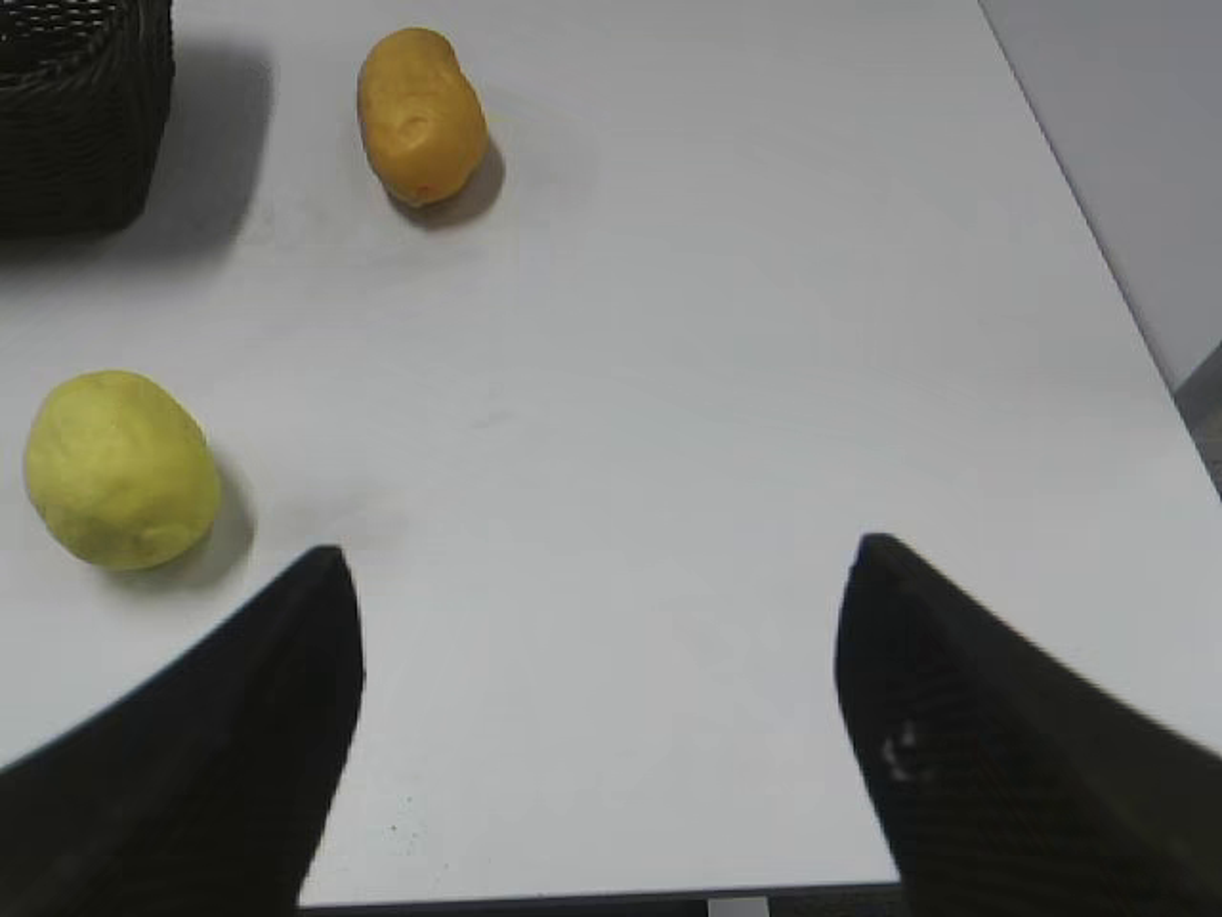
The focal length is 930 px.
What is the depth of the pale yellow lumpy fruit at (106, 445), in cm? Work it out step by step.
True size ≈ 7.4 cm
Edge pixels: (73, 378), (166, 564)
Size in pixels = √((166 - 73)² + (564 - 378)²) = 208 px
Depth = focal length · true size / size in pixels = 930 · 7.4 / 208 = 33.1 cm
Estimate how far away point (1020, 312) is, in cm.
44.5
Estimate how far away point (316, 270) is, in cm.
44.9
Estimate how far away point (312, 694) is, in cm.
10.2
